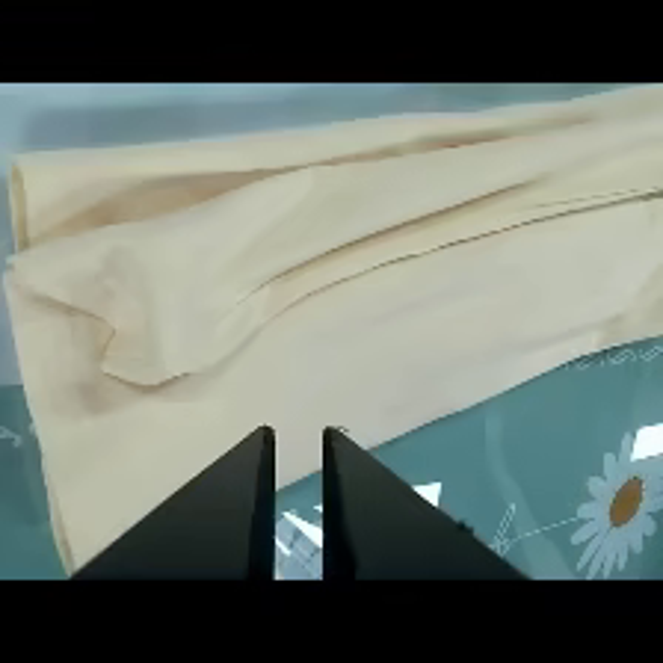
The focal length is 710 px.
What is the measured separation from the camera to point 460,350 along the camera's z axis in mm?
376

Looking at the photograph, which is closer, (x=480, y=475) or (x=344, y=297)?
(x=344, y=297)

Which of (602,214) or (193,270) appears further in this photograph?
(602,214)

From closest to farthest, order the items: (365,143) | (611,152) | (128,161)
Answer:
(128,161) < (365,143) < (611,152)

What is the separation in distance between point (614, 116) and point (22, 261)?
321 mm

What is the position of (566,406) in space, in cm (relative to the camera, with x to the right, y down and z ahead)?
(16.1, 4.0, 44.4)

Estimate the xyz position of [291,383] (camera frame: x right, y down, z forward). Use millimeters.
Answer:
(-8, 18, 319)

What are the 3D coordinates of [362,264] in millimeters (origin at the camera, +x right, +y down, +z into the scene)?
(25, -36, 324)

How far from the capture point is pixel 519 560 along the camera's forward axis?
1.499ft

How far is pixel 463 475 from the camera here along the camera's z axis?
404mm

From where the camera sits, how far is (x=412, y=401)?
366 mm

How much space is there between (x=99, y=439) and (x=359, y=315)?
0.424ft

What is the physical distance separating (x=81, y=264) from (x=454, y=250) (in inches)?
7.27

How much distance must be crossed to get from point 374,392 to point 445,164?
0.375ft

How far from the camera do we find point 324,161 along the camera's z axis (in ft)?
0.979

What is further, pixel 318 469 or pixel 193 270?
pixel 318 469

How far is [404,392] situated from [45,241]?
7.50 inches

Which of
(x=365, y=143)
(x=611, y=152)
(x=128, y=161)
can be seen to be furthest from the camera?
(x=611, y=152)

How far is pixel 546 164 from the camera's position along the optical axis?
374 mm

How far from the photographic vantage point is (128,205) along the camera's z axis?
258mm

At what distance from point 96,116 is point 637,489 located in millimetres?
456

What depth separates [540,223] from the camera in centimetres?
38.4

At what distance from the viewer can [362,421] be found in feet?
1.148
